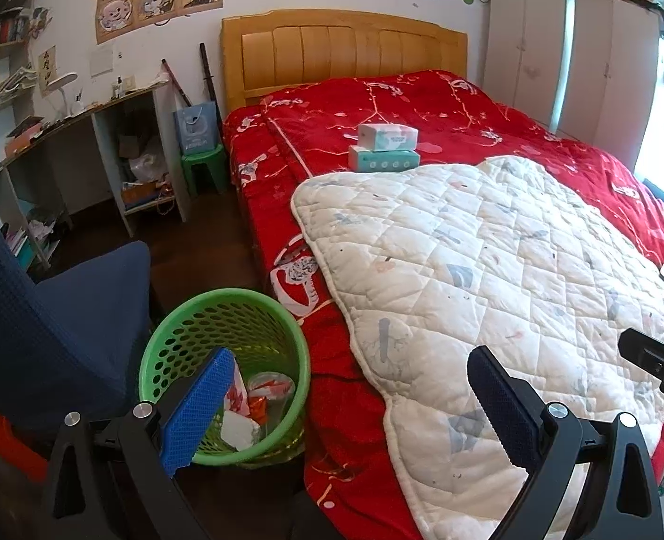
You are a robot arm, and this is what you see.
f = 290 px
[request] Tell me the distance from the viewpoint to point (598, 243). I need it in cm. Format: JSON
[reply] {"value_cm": 42.9}
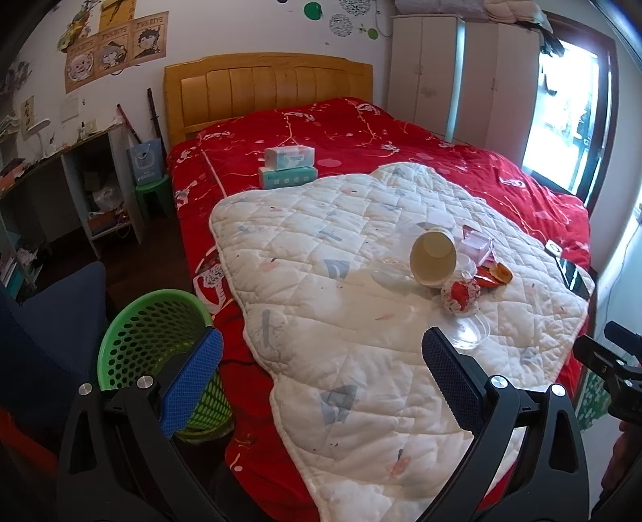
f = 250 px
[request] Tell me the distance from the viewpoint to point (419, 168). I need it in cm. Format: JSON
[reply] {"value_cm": 81.4}
